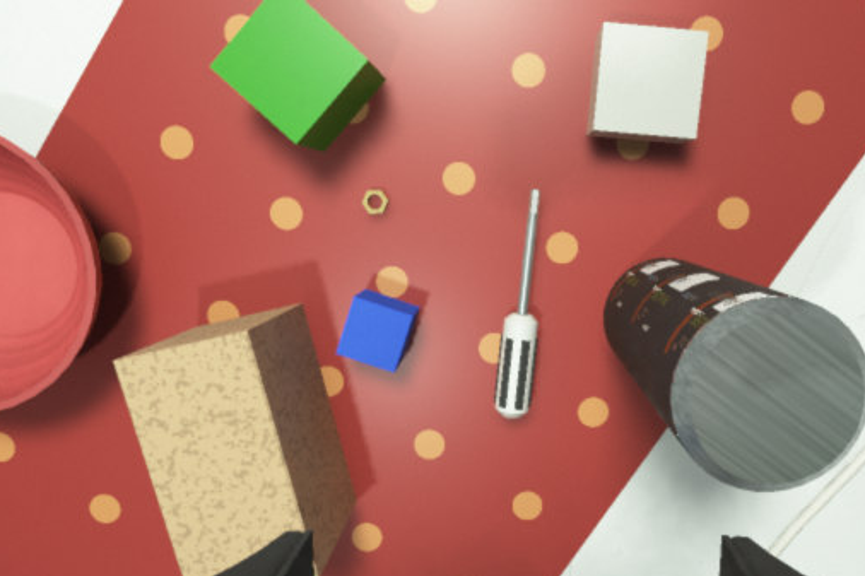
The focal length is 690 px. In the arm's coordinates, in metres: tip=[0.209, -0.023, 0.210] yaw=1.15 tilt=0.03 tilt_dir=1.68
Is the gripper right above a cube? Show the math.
Cube: at (378, 330)
Going straight down, the gripper lands at: (508, 346)
Gap right in the picture: about -0.053 m
Gap up in the picture: about 0.008 m
Picture right, in the arm's axes = (cos(yaw), sin(yaw)) = (cos(1.15), sin(1.15)) = (0.408, 0.913)
Picture up, in the arm's axes = (-sin(yaw), cos(yaw)) = (-0.913, 0.408)
Move = gap right * picture right + gap up * picture up = -0.053 * (0.408, 0.913) + 0.008 * (-0.913, 0.408) = (-0.029, -0.045) m
Target = tip + move = (0.209, -0.023) + (-0.029, -0.045) = (0.180, -0.068) m
Length of the move = sqrt((-0.029)^2 + (-0.045)^2) = 0.054 m
Lined up (within 0.02 m)? 0.054 >= 0.02, so no
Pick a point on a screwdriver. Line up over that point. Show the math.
Screwdriver: at (520, 334)
Going straight down, the gripper lands at: (508, 346)
Gap right in the picture: about 0.005 m
Gap up in the picture: about 0.006 m
Picture right, in the arm's axes = (cos(yaw), sin(yaw)) = (cos(1.15), sin(1.15)) = (0.408, 0.913)
Picture up, in the arm's axes = (-sin(yaw), cos(yaw)) = (-0.913, 0.408)
Move = gap right * picture right + gap up * picture up = 0.005 * (0.408, 0.913) + 0.006 * (-0.913, 0.408) = (-0.003, 0.007) m
Target = tip + move = (0.209, -0.023) + (-0.003, 0.007) = (0.206, -0.016) m
Length of the move = sqrt((-0.003)^2 + 0.007^2) = 0.008 m
Lined up before moving (within 0.02 m)? 0.008 < 0.02, so yes
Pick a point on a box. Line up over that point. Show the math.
Box: at (238, 440)
Going straight down, the gripper lands at: (508, 346)
Gap right in the picture: about -0.096 m
Gap up in the picture: about -0.023 m
Picture right, in the arm's axes = (cos(yaw), sin(yaw)) = (cos(1.15), sin(1.15)) = (0.408, 0.913)
Picture up, in the arm's axes = (-sin(yaw), cos(yaw)) = (-0.913, 0.408)
Move = gap right * picture right + gap up * picture up = -0.096 * (0.408, 0.913) + (-0.023) * (-0.913, 0.408) = (-0.018, -0.097) m
Target = tip + move = (0.209, -0.023) + (-0.018, -0.097) = (0.191, -0.120) m
Length of the move = sqrt((-0.018)^2 + (-0.097)^2) = 0.099 m
Lined up before moving (within 0.02 m)? 0.099 >= 0.02, so no
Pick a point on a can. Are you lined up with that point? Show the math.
Can: at (741, 371)
Going straight down, the gripper lands at: (508, 346)
Gap right in the picture: about 0.059 m
Gap up in the picture: about 0.019 m (measured in the arm's xy plane; from this camera angle, the point appears below the landing spot)
Picture right, in the arm's axes = (cos(yaw), sin(yaw)) = (cos(1.15), sin(1.15)) = (0.408, 0.913)
Picture up, in the arm's axes = (-sin(yaw), cos(yaw)) = (-0.913, 0.408)
Move = gap right * picture right + gap up * picture up = 0.059 * (0.408, 0.913) + 0.019 * (-0.913, 0.408) = (0.007, 0.062) m
Target = tip + move = (0.209, -0.023) + (0.007, 0.062) = (0.216, 0.039) m
Length of the move = sqrt(0.007^2 + 0.062^2) = 0.062 m
Lined up (within 0.02 m)? 0.062 >= 0.02, so no
